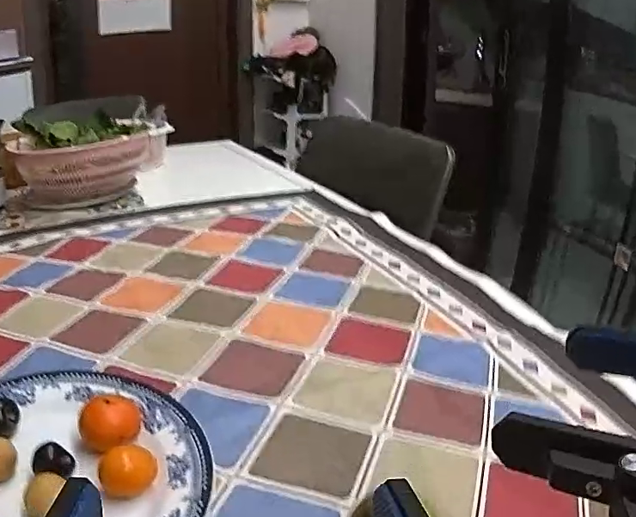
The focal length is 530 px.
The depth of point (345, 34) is 212.3 centimetres.
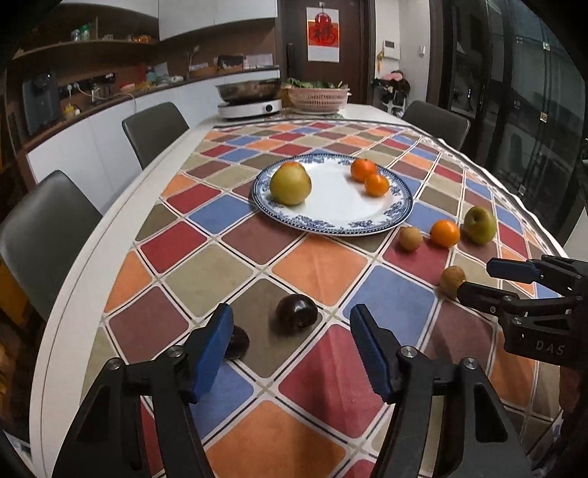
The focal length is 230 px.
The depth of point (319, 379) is 13.5 centimetres.
